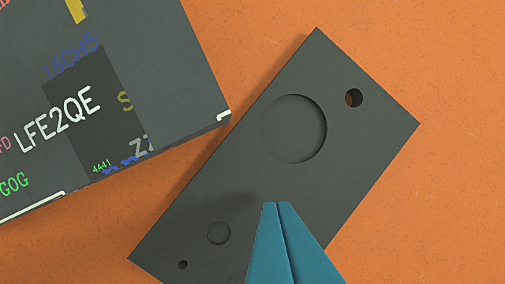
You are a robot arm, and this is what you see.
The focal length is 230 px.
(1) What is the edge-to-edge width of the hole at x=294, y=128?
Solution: 0.044 m
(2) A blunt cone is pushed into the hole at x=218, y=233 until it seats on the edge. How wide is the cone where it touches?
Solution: 0.015 m
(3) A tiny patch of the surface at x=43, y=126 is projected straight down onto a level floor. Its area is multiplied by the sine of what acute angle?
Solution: 69°
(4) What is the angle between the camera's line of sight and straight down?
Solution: 7°
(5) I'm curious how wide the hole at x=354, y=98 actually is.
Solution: 0.013 m
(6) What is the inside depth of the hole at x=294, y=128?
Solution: 0.004 m
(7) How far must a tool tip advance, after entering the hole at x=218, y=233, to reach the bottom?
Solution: 0.003 m
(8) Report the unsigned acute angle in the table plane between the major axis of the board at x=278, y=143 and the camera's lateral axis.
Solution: 51°
